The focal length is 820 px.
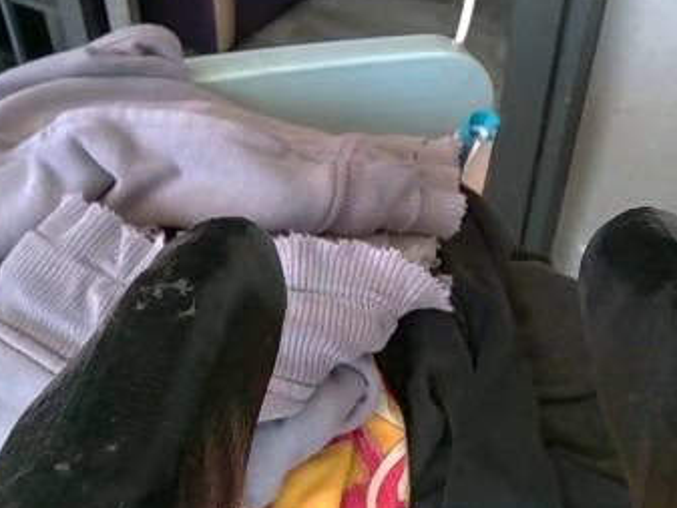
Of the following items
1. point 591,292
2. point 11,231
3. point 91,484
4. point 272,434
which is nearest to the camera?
point 91,484

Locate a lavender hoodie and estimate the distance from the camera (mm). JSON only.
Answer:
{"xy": [111, 215], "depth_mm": 249}

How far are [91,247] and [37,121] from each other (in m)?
0.09

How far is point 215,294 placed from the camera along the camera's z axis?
7.8 cm

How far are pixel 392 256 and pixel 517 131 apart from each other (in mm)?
590

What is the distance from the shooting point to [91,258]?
24.4 centimetres

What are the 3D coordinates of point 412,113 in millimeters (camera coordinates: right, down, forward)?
(38, -72, 416)

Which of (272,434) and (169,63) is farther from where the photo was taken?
(169,63)

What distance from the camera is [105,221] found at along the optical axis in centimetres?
24.8

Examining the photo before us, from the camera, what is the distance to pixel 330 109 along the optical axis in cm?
40.4

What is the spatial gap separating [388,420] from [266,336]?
0.505 ft

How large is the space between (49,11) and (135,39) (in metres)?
0.81

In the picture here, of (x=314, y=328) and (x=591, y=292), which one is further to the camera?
(x=314, y=328)

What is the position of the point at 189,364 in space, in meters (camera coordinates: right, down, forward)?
(-0.012, 0.009, 0.069)

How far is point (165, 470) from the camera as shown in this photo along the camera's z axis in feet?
0.20

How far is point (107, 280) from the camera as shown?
9.49 inches

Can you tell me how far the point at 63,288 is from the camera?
0.24m

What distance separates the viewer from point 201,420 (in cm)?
6.7
